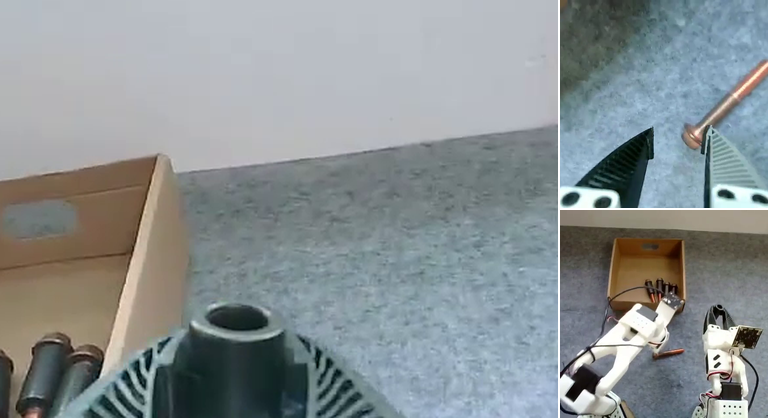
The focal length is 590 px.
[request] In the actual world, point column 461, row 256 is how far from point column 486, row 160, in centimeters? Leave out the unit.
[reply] 12.3
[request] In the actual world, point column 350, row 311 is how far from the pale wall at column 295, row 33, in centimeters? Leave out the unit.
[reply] 20.7
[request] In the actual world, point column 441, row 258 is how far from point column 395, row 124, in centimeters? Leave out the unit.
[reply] 14.5
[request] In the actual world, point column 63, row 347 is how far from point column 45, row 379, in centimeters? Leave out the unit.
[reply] 1.9
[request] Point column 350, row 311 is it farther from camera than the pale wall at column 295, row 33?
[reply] No
